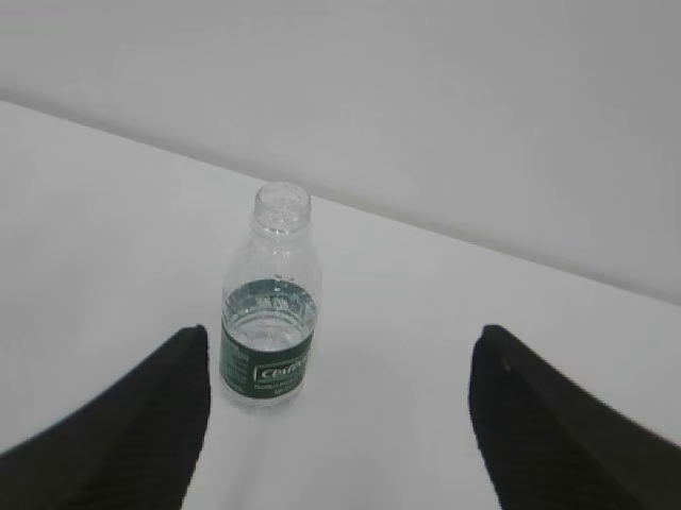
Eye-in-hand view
- gripper to the label: go left or go right?
- left
- Is the fingertip distance to the bottle shorter than 0.078 m?
- nope
- Give the along-axis distance from the fingertip plane to the label.
- 0.163 m
